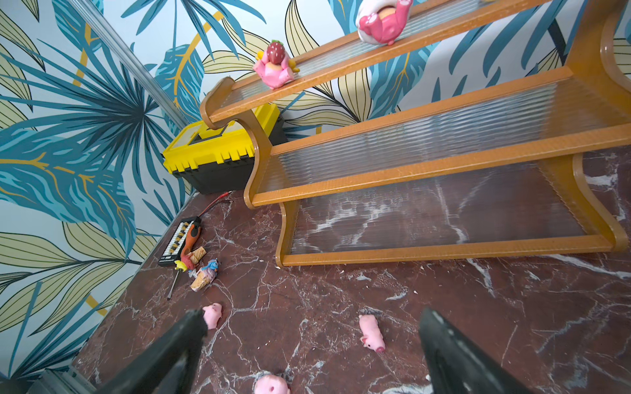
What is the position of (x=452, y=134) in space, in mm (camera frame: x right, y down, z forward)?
(201, -78, 312)

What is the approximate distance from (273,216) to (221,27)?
0.48 meters

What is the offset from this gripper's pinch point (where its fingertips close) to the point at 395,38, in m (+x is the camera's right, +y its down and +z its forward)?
(0.088, -0.200, 0.133)

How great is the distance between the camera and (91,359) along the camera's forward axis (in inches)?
20.18

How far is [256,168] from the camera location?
1.348 ft

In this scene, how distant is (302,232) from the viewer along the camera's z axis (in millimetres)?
505

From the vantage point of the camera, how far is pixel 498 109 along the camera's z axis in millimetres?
309

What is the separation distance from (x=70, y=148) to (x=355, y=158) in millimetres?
761

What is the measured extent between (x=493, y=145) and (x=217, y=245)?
60.1 centimetres

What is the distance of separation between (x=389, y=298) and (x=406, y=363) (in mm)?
80

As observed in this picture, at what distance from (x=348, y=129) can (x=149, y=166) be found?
722 millimetres

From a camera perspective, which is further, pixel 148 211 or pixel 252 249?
pixel 148 211

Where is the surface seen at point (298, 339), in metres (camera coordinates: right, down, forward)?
(-0.020, 0.229, 0.371)

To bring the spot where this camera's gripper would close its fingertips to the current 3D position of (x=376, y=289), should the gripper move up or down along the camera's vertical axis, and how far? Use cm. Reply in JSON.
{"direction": "down", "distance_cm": 10.0}

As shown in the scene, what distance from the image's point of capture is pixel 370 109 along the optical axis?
2.040 ft

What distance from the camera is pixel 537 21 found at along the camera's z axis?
409 millimetres

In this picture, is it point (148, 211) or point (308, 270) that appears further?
point (148, 211)

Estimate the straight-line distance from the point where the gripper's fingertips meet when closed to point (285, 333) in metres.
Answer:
0.34

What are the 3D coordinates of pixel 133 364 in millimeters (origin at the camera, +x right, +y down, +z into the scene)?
(-52, 47, 65)

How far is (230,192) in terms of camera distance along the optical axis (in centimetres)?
72.4

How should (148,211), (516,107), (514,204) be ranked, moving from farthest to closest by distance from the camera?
(148,211) → (514,204) → (516,107)

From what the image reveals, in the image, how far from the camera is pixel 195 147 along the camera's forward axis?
1.970 ft

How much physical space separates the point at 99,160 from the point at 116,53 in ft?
1.04

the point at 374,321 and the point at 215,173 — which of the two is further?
the point at 215,173

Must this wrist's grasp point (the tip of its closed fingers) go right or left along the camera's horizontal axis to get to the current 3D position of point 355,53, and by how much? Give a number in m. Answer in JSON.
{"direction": "right", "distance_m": 0.053}

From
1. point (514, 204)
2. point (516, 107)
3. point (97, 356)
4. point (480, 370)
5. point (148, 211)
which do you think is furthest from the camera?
point (148, 211)

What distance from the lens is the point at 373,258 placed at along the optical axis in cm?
38.3
